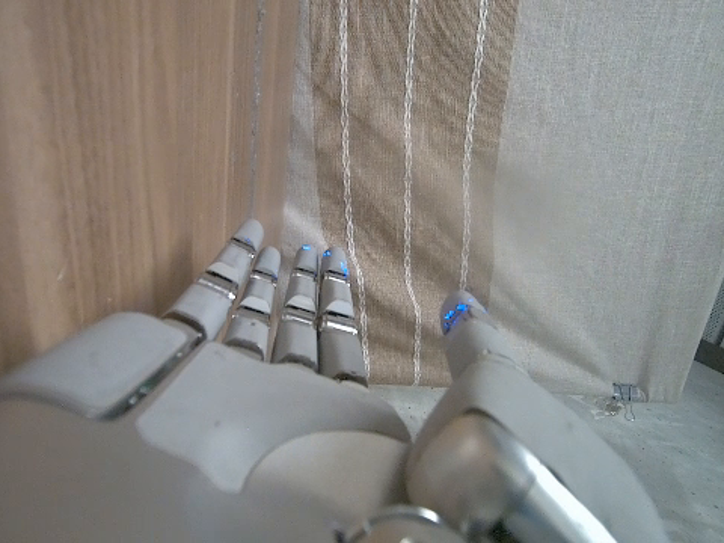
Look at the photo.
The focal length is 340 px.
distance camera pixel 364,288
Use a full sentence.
From the viewpoint of this photo, pixel 364,288 is 65.0 cm away.
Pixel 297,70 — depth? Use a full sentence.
Along the camera's viewing axis, pixel 297,70 is 54.2 cm out.
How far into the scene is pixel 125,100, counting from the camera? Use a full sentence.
The z-distance from the camera to pixel 125,100 is 12.0 cm.
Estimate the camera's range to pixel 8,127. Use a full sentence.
The depth of pixel 8,127 is 7.5 cm.
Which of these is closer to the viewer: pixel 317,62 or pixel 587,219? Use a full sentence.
For pixel 317,62 versus pixel 587,219, closer to the camera is pixel 317,62.
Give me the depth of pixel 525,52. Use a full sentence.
From where the picture was taken, pixel 525,52 is about 57.0 cm away.
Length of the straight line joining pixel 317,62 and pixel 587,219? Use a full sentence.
The 3D distance between pixel 317,62 and pixel 587,219 comes to 53.9 cm.
